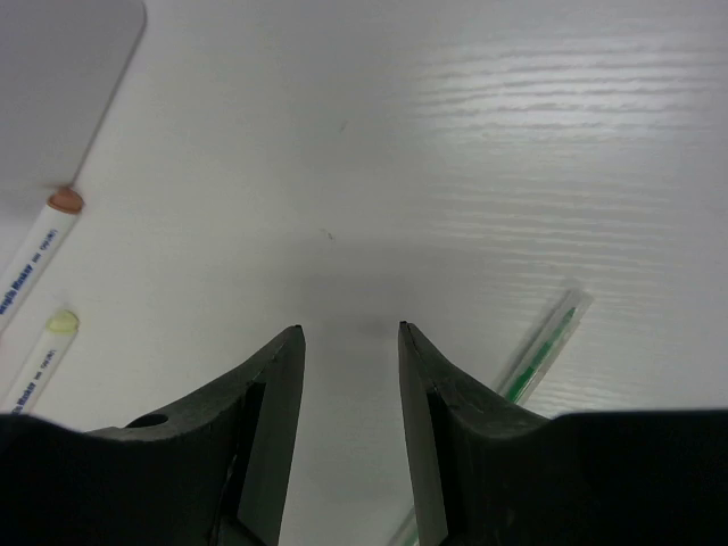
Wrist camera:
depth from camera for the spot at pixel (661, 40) Depth: 151 millimeters.
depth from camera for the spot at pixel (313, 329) Depth: 193 millimeters.
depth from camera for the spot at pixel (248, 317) Depth: 198 millimeters.
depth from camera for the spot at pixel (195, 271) Depth: 199 millimeters.
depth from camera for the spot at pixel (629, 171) Depth: 160 millimeters.
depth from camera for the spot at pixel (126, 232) Depth: 202 millimeters.
